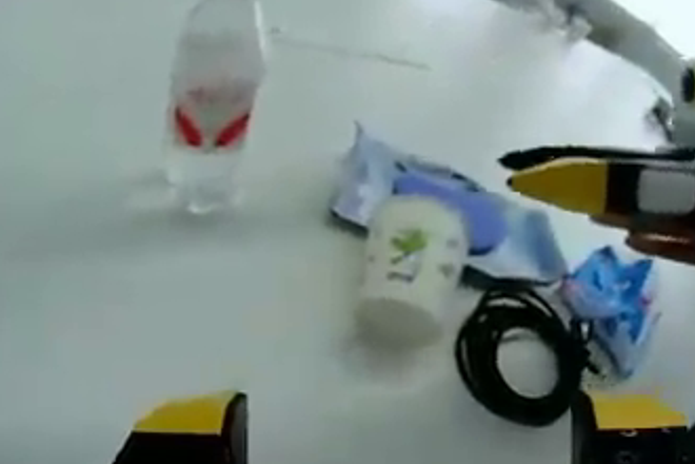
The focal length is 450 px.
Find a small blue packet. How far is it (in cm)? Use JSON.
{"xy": [618, 298], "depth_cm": 39.4}
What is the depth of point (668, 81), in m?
2.131
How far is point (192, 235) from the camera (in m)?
0.277
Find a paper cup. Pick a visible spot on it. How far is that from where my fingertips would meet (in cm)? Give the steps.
Where the fingertips would meet: pixel (386, 380), depth ≈ 12.4 cm
Paper cup: pixel (407, 271), depth ≈ 26.1 cm
Ahead = object depth − fingertip depth = 26.1 − 12.4 = 13.7 cm
Right of the fingertips ≈ 1.0 cm
Down from the fingertips ≈ -1.3 cm
Distance = √(ahead² + right² + down²) = √(13.7² + 1.0² + (-1.3)²) = 13.8 cm
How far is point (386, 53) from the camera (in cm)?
60.6
